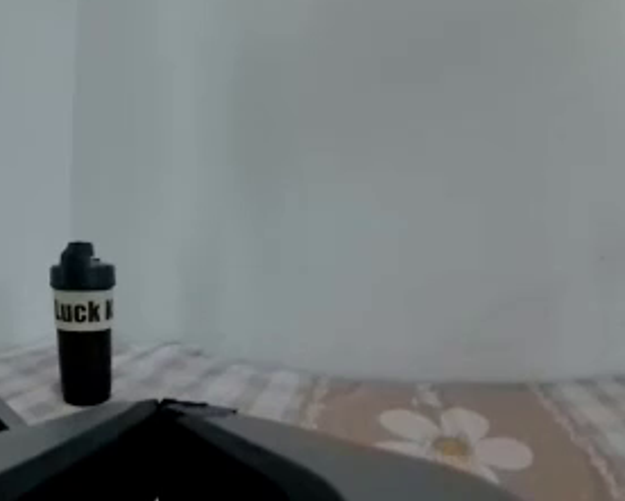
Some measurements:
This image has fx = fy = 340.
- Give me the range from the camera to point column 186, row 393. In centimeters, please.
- 42.9cm
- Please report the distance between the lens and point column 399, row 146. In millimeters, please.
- 548mm
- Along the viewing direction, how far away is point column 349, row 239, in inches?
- 22.2in
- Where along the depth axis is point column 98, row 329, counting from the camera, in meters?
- 0.353m
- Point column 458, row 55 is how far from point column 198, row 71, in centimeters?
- 45.3cm
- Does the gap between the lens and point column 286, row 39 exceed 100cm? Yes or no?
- No
